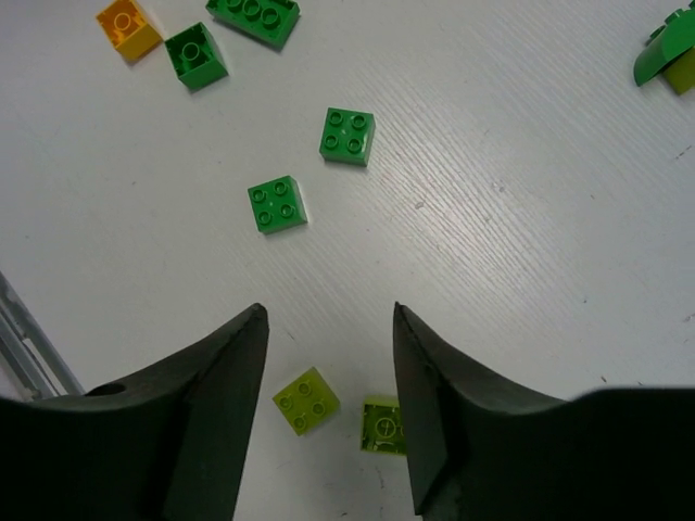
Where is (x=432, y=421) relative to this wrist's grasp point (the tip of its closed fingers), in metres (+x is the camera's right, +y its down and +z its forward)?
(0.024, 0.015, -0.062)

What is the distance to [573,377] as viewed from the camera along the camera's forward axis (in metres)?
0.277

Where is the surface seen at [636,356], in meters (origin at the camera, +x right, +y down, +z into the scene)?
(0.187, 0.058, 0.272)

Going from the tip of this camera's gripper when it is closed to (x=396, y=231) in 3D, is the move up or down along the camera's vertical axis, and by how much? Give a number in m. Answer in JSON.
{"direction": "up", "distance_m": 0.041}

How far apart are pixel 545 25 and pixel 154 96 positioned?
0.954 ft

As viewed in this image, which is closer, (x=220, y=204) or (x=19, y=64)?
(x=220, y=204)

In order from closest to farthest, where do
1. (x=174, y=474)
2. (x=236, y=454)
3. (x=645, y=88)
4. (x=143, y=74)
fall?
(x=174, y=474) → (x=236, y=454) → (x=645, y=88) → (x=143, y=74)

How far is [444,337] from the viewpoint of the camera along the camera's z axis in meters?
0.290

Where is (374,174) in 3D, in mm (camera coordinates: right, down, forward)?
(19, -66, 301)

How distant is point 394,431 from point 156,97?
0.303m

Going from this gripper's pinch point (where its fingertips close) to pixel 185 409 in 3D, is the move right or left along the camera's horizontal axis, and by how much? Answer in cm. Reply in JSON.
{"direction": "left", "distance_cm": 2.3}

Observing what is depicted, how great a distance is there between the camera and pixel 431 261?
0.293 m

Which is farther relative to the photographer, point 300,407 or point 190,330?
point 190,330

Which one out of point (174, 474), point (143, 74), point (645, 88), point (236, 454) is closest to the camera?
point (174, 474)

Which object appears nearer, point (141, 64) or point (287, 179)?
point (287, 179)

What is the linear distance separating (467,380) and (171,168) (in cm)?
30.5

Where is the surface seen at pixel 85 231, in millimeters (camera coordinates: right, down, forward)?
(-208, -28, 334)

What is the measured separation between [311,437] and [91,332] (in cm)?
19.0

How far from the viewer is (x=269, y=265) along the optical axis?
0.310m

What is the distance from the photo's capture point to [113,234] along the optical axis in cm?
33.0

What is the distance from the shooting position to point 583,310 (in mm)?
278

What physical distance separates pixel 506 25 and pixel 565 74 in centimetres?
5.3

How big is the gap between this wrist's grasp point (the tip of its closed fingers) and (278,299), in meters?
0.165

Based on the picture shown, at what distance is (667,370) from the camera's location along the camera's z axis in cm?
26.9

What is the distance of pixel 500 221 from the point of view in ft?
0.943

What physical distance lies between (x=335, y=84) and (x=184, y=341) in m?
0.221

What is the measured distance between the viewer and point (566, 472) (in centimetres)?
4.2
